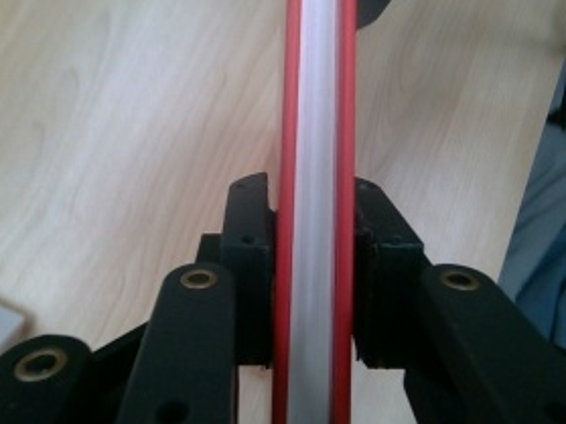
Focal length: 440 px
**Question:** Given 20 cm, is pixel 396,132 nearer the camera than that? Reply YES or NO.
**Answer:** NO

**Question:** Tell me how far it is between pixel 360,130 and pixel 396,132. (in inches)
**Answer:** Just about 1.2 in.

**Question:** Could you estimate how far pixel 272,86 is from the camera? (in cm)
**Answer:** I'd say 32.6 cm.

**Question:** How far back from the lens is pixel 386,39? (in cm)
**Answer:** Pixel 386,39 sits about 35.5 cm away.

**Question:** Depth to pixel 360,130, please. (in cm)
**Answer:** 33.9 cm.

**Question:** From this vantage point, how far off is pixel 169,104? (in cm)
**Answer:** The camera is 30.4 cm from pixel 169,104.

